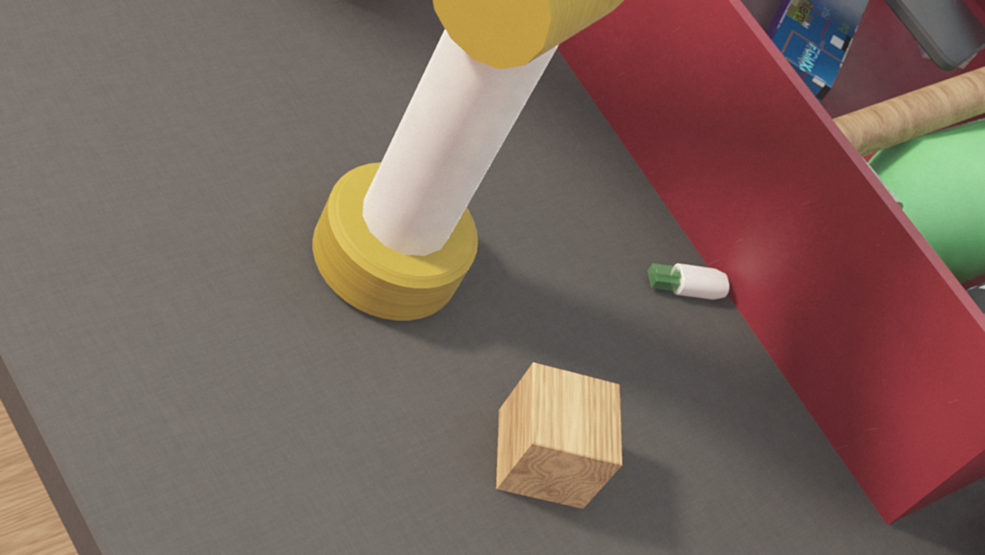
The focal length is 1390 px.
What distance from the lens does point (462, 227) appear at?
671mm

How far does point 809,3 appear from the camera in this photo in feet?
2.908

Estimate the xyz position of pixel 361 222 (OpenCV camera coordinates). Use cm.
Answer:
(-6.1, -2.6, 65.0)

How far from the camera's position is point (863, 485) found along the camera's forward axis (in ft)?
2.344

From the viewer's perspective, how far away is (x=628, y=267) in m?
0.748

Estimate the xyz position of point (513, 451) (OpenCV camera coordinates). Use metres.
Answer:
(0.009, 0.078, 0.622)

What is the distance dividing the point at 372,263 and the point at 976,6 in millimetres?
613

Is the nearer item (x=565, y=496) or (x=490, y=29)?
(x=490, y=29)

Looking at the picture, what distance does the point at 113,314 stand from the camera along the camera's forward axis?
2.007 feet

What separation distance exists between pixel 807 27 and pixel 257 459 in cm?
46.7

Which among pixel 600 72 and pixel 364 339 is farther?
pixel 600 72

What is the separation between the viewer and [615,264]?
2.446 ft

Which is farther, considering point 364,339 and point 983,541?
point 983,541

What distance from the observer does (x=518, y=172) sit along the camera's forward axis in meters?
0.760

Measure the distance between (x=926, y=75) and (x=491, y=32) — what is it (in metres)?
0.526

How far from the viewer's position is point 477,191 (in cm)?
73.9

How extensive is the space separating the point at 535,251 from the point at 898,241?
0.601 feet
